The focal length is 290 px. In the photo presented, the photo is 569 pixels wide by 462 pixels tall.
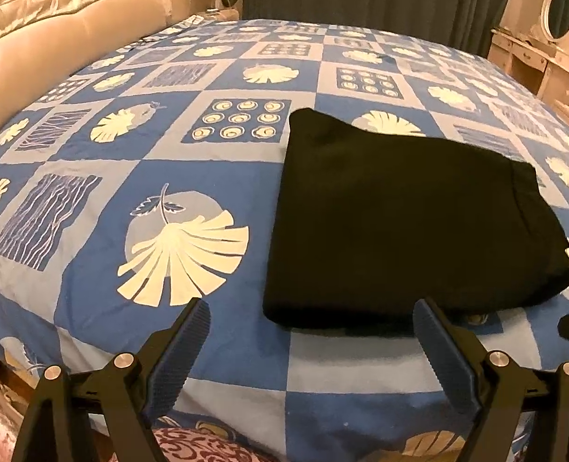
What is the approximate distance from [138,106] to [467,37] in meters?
3.309

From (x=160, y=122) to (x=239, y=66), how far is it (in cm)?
32.1

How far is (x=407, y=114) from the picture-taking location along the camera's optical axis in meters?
0.448

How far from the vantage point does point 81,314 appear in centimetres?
19.1

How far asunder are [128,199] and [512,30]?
3.661 metres

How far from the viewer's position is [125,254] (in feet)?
0.775

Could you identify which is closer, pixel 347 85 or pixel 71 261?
pixel 71 261

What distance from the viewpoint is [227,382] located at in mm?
170

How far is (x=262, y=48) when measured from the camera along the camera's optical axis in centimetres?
74.3

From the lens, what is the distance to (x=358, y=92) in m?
0.504

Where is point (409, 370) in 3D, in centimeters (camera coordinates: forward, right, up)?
(17.3, 8.7, -10.1)

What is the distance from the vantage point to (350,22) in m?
2.284

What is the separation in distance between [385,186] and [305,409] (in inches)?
7.23

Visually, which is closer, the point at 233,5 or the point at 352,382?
the point at 352,382

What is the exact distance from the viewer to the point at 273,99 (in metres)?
0.461

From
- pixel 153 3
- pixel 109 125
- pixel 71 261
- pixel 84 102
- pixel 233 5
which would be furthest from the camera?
pixel 233 5

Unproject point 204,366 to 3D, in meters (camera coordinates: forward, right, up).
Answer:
(0.177, -0.056, -0.093)

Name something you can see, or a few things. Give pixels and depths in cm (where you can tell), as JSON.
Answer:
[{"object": "padded cream headboard", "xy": [39, 28]}, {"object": "oval mirror", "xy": [560, 7]}, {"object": "blue patterned bed cover", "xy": [124, 173], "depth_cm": 31.7}, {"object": "black pants", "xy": [404, 220], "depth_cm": 20.8}]
